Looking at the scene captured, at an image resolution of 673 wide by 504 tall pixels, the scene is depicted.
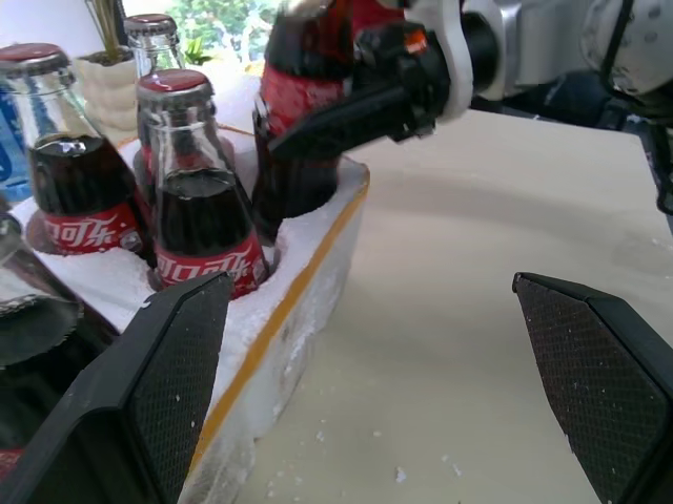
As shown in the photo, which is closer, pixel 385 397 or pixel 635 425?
pixel 635 425

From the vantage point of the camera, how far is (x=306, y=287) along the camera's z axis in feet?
0.697

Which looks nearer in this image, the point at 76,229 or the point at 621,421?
the point at 621,421

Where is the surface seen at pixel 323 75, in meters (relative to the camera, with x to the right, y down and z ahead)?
(-0.005, -0.086, 0.199)

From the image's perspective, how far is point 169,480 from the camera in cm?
6.7

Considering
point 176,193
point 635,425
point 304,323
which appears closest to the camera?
point 635,425

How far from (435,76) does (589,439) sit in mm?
175

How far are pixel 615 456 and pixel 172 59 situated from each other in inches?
10.51

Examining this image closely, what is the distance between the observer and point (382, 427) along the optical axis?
238 mm

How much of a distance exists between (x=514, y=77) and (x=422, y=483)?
0.734 ft

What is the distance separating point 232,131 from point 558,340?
0.272 metres

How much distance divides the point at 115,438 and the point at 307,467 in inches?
7.37

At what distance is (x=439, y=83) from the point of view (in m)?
0.202

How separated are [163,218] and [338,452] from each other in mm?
154

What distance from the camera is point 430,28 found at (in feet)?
0.663

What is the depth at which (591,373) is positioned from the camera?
0.073 meters

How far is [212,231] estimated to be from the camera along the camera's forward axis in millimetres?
181

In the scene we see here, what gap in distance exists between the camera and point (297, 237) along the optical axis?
0.218 metres

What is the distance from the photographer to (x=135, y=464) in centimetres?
6.1

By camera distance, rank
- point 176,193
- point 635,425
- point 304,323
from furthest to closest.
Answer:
point 304,323 > point 176,193 > point 635,425

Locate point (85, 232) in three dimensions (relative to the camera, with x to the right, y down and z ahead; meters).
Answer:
(-0.124, -0.011, 0.205)

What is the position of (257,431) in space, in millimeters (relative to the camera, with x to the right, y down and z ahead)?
(-41, 94, 219)

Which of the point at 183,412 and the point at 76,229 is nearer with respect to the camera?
the point at 183,412
